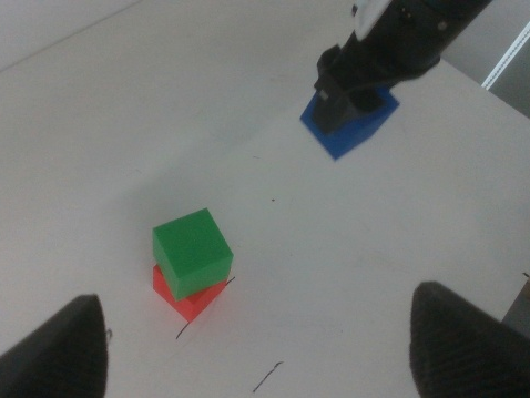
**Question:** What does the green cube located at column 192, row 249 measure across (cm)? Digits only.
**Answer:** 6

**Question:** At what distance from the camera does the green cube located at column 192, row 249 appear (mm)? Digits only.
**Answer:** 407

